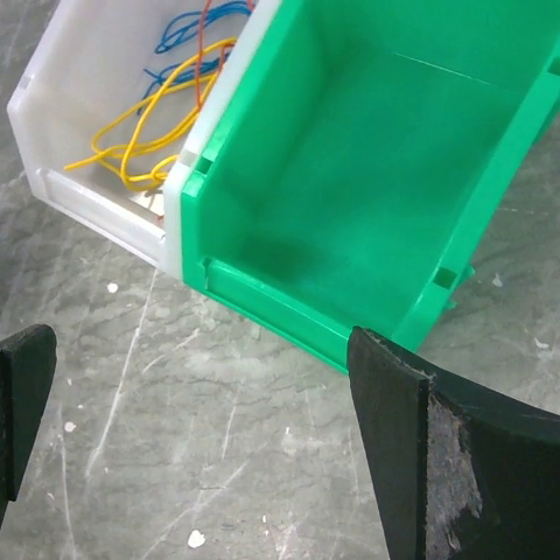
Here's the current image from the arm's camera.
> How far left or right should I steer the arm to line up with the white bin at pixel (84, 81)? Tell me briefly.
Something like 0.07 meters left.
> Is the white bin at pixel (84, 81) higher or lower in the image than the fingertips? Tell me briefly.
The white bin at pixel (84, 81) is higher in the image.
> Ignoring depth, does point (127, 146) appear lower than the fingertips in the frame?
No.
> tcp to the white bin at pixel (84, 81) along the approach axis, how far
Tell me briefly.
Roughly 0.20 meters ahead of the tips.
